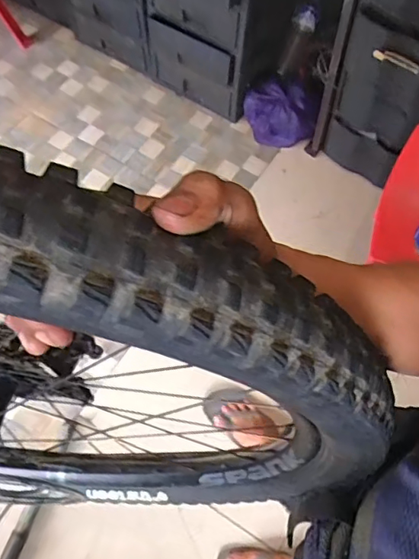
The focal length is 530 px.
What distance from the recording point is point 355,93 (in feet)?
4.609

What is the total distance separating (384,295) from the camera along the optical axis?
1.197ft

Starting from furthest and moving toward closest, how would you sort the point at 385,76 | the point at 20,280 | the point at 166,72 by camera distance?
the point at 166,72
the point at 385,76
the point at 20,280

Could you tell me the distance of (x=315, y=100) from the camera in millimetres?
1671

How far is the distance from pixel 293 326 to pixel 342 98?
1.359 metres

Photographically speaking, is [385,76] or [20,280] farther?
[385,76]

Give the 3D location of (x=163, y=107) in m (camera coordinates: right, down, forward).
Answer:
(-0.156, -0.600, 1.828)

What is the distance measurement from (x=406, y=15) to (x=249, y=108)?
65.5 centimetres

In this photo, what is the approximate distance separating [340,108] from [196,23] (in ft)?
1.622

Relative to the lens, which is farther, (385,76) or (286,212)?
(286,212)

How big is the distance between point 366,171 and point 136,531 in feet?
3.924

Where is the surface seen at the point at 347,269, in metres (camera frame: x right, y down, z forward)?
(0.097, -0.008, 0.363)

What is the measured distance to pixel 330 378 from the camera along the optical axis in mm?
285

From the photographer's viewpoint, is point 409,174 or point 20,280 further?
point 409,174

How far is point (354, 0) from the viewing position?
115.3 cm

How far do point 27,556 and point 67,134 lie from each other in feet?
3.997

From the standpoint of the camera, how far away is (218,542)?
1.297 meters

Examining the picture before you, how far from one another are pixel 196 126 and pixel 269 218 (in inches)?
16.90

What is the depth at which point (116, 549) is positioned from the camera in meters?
1.295

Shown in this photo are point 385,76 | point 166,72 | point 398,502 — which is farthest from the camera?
point 166,72

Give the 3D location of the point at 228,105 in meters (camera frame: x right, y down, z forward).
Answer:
(0.065, -0.586, 1.749)

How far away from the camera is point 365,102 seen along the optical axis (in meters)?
1.399

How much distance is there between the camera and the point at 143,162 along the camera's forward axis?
1697mm
